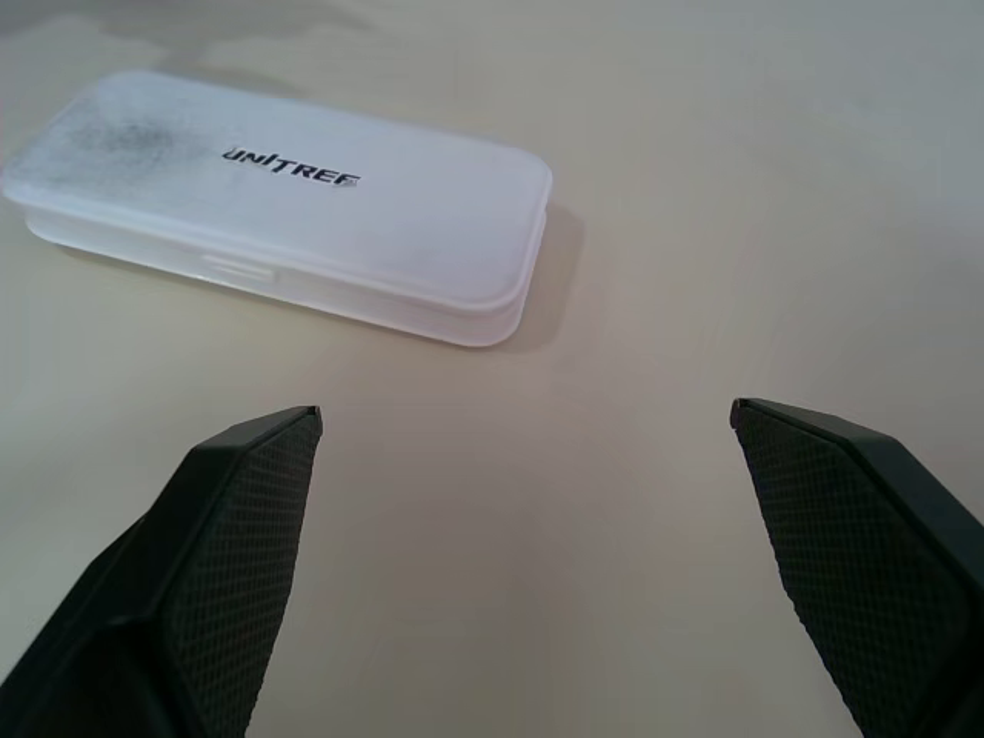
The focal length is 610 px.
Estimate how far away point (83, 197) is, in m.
0.186
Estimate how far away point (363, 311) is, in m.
0.194
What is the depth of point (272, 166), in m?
0.200
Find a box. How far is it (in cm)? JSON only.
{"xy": [294, 192], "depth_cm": 19.5}
